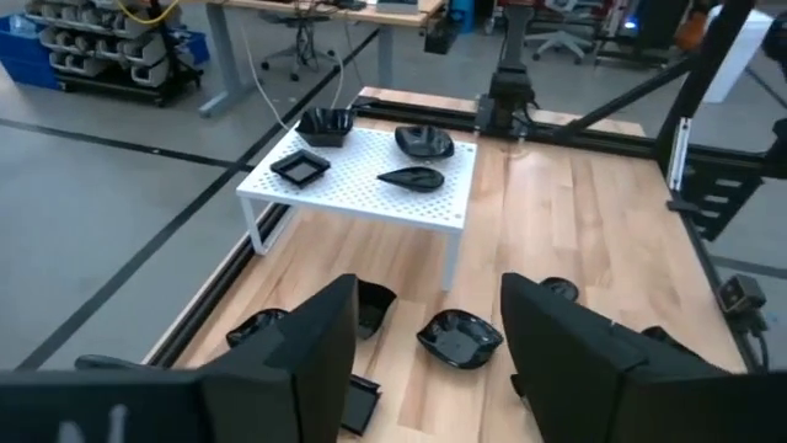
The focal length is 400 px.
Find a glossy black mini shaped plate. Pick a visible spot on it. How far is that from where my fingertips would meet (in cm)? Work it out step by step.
Where the fingertips would meet: at (433, 295), depth ≈ 11.0 cm
Glossy black mini shaped plate: at (460, 339), depth ≈ 50.8 cm
Forward = object depth - fingertip depth = 50.8 - 11.0 = 39.8 cm
Right of the fingertips ≈ 7.1 cm
Down from the fingertips ≈ 12.6 cm
Straight-line distance = sqrt(forward^2 + right^2 + down^2) = sqrt(39.8^2 + 7.1^2 + 12.6^2) = 42.3 cm
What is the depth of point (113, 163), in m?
2.269
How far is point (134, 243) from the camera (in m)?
1.790
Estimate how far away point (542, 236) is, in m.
0.695
